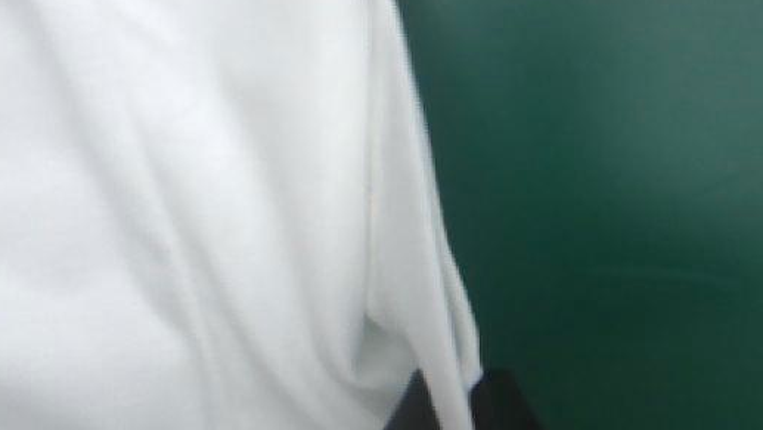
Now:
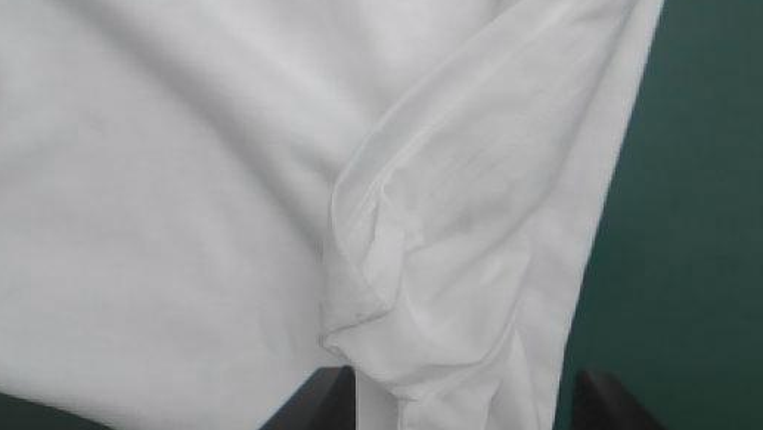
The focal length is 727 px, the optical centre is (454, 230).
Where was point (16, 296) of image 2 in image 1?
out of view
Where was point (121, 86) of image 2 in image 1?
out of view
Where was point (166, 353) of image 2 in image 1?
out of view
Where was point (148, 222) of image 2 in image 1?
out of view
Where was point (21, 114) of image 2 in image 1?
out of view
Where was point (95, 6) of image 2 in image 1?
out of view
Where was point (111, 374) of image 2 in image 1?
out of view
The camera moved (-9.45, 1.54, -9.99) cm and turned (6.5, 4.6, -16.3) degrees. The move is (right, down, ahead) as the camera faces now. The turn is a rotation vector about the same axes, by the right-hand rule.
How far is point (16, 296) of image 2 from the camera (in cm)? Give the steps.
Same point in image 1: out of view, so can't triangulate
Depth by eye ≈ 26.1 cm
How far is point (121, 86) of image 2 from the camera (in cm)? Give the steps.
Same point in image 1: out of view, so can't triangulate
Depth by eye ≈ 25.4 cm
